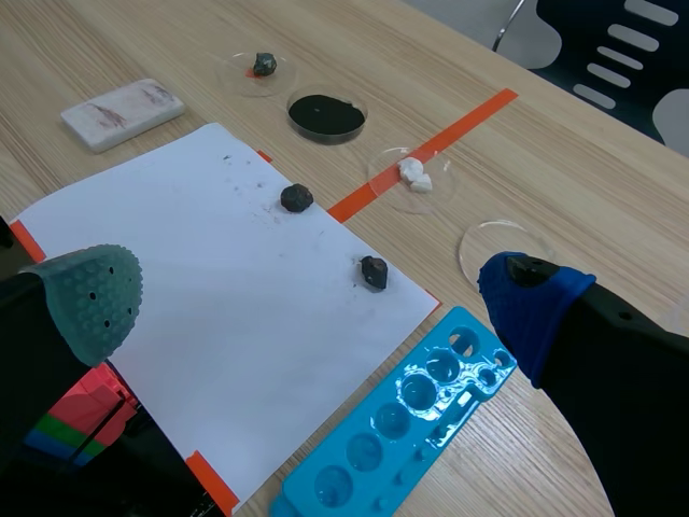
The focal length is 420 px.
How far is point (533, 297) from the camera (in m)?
0.094
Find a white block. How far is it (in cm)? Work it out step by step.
Location: (130, 110)
Endpoints: (75, 134), (169, 94)
Span in the image = sqrt((169 - 75)**2 + (134 - 94)**2) = 102 px
Physical span ~ 9.9 cm
Distance = focal length * physical span / span in the image = 420 * 9.9 / 102 = 40.8 cm
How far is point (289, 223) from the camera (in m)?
0.378
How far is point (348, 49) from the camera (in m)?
0.548
